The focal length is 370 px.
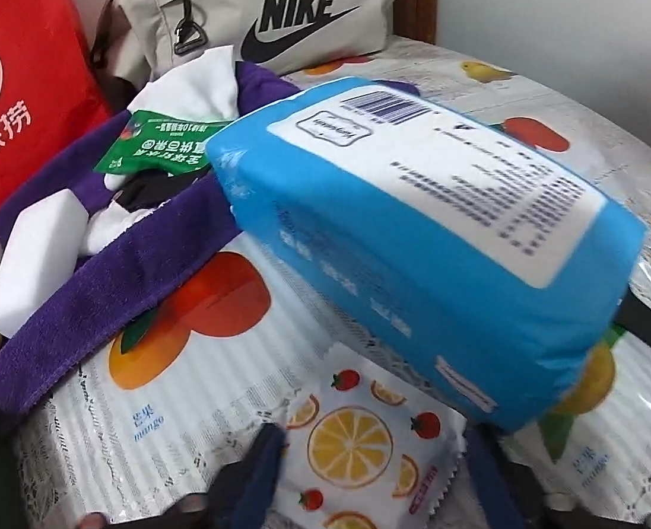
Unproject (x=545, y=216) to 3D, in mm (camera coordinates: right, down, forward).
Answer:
(63, -17, 93)

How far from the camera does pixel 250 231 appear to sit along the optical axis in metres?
0.173

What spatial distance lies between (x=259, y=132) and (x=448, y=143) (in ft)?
0.232

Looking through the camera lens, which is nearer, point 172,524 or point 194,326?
point 172,524

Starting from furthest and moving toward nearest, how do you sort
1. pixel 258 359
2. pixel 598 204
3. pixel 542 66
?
pixel 542 66 > pixel 258 359 > pixel 598 204

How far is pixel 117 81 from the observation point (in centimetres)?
30.2

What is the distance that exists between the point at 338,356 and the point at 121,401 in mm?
98

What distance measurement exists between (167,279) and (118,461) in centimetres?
8.4

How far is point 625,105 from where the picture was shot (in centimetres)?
34.1

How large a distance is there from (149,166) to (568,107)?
0.373m

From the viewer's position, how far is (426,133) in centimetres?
12.5

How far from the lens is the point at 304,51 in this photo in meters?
0.348

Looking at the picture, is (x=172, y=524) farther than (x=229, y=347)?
No

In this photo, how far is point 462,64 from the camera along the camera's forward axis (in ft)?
1.184

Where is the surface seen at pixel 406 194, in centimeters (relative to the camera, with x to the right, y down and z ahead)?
(2.3, -2.1, 10.2)

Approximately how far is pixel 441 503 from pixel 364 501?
0.026 m

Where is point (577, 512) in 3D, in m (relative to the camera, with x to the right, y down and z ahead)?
(0.055, 0.053, 0.052)

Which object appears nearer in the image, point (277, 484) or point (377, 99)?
point (277, 484)

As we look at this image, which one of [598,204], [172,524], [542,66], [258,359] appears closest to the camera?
[172,524]

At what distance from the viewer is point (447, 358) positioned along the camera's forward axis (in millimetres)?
97

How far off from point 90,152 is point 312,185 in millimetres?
273

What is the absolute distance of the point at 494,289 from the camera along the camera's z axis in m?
0.079

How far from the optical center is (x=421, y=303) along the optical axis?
0.090m
